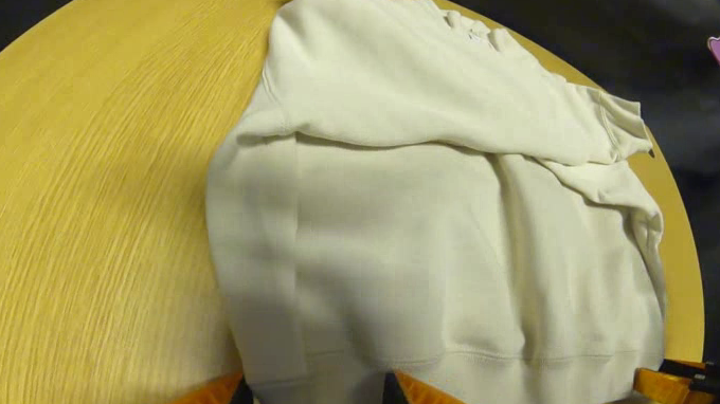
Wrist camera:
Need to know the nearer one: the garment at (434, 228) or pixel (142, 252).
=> When the garment at (434, 228) and pixel (142, 252) are compared by distance to the camera, the closer is pixel (142, 252).
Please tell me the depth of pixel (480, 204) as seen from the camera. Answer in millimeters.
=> In this image, the depth of pixel (480, 204) is roughly 202 millimeters.
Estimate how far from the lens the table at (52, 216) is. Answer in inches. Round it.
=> From where the picture was taken, the table at (52, 216) is about 5 inches away.
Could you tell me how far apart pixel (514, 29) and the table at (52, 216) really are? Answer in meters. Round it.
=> The segment joining pixel (514, 29) and the table at (52, 216) has a length of 0.69 meters.
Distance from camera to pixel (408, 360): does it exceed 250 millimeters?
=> no
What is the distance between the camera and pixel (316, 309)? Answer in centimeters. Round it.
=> From the viewpoint of this photo, pixel (316, 309) is 14 centimeters away.
